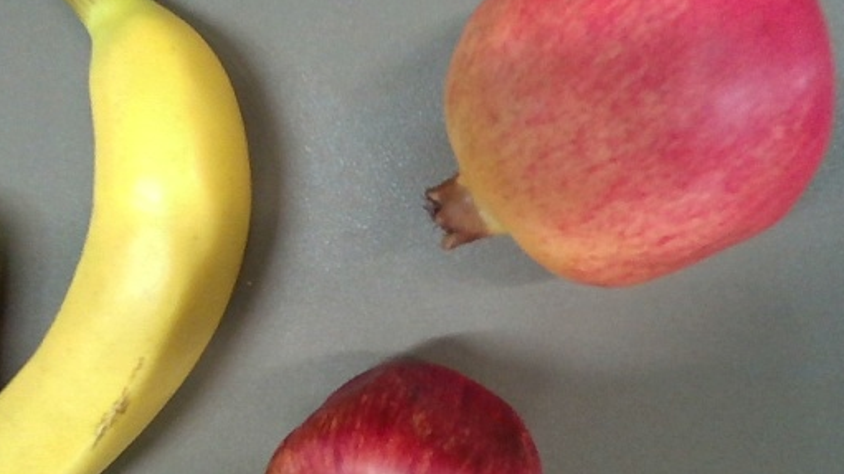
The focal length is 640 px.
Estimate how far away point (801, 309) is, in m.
0.176
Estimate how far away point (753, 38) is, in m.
0.104
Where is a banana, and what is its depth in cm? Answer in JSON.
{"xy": [137, 319], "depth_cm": 16.5}
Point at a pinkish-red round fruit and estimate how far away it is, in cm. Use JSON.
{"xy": [640, 91], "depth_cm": 10.5}
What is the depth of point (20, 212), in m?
0.206
